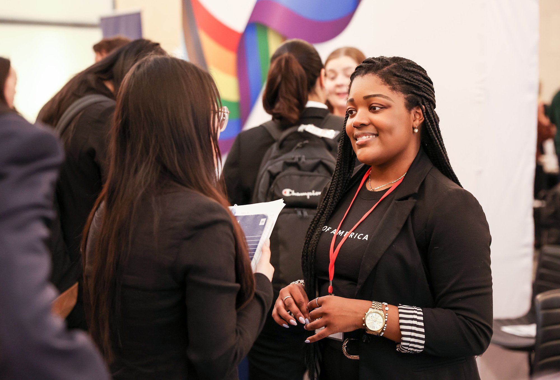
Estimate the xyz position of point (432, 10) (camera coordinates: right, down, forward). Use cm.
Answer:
(85, -100, 273)

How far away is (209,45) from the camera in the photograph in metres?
4.08

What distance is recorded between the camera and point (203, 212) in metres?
1.11

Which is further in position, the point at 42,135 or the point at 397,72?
the point at 397,72

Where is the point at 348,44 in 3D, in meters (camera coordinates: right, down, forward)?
(0.46, -0.97, 3.26)

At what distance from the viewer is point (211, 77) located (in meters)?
1.29

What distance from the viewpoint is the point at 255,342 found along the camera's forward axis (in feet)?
7.17

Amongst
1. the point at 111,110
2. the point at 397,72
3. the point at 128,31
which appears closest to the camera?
the point at 397,72

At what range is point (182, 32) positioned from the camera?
4328mm

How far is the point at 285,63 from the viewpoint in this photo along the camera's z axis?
2.34 meters

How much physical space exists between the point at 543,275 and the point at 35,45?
9.04 m

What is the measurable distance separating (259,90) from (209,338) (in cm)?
293

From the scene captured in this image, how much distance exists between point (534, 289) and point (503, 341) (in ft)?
2.06

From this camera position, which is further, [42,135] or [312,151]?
[312,151]

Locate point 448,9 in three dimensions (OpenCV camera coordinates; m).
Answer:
(0.92, -0.99, 2.67)

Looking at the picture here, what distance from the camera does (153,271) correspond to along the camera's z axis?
112 cm

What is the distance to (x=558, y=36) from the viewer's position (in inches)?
313

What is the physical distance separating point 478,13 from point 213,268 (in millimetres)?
2200

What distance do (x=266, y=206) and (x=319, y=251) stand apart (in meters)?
0.29

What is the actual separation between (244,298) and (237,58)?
9.82 feet

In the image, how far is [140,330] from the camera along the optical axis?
1.16 m

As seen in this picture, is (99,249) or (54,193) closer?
(99,249)

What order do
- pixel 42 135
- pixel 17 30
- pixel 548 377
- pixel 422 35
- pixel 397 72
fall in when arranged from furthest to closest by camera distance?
pixel 17 30, pixel 422 35, pixel 397 72, pixel 548 377, pixel 42 135
